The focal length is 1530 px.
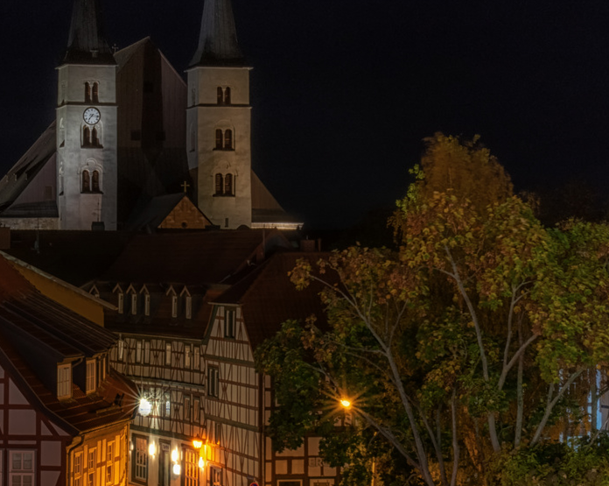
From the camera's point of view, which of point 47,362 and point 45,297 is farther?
point 45,297

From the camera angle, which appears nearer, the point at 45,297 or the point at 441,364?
the point at 441,364

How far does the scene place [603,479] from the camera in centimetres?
2305

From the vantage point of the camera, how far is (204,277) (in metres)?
70.6

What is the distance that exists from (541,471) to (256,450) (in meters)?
34.2

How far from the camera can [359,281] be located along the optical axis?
26.9 m

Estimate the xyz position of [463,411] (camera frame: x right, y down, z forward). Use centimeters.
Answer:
(284, 300, 2734)

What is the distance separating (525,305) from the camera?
24.9 meters

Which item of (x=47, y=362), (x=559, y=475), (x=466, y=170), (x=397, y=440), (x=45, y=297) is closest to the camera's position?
(x=559, y=475)

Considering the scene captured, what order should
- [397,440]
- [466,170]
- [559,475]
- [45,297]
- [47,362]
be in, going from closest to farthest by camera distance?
[559,475] → [397,440] → [47,362] → [45,297] → [466,170]

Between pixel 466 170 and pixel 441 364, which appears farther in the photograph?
pixel 466 170

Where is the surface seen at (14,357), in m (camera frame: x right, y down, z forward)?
(-7.79, 3.08, 41.43)

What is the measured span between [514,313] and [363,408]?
11.0ft

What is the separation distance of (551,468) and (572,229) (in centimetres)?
449

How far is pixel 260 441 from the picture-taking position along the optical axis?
5698 centimetres

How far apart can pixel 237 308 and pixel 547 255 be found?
35598 millimetres

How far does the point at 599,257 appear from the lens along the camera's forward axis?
1026 inches

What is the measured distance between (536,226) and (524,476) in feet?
13.4

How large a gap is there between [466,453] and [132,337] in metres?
45.9

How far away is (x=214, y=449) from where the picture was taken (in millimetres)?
62386

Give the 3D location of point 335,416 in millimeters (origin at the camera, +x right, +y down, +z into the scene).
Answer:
(566, 3143, 27821)

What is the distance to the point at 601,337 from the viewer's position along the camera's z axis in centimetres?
2382

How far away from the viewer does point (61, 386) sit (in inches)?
1664
